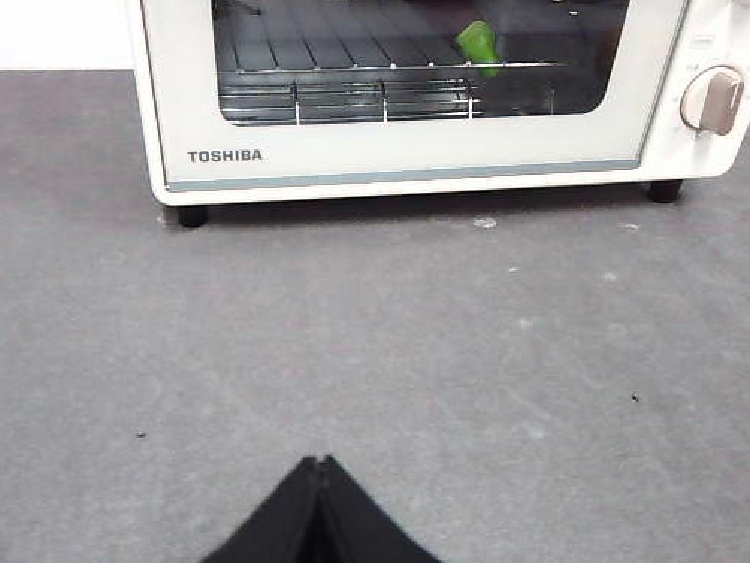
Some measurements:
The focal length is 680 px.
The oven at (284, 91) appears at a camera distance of 14 inches.
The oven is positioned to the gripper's left.
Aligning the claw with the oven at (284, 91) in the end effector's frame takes 1 inch to the left and 3 inches up.
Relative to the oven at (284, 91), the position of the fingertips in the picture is lower.
